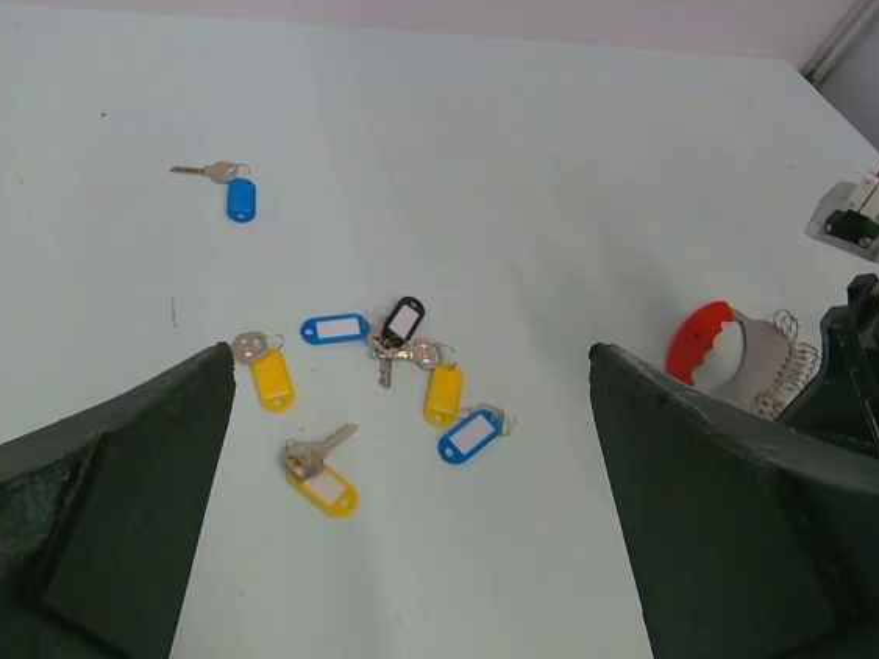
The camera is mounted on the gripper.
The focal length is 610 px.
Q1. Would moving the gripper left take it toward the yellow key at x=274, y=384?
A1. Yes

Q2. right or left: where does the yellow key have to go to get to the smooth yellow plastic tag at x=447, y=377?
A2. Right

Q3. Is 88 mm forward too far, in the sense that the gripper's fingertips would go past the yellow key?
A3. No

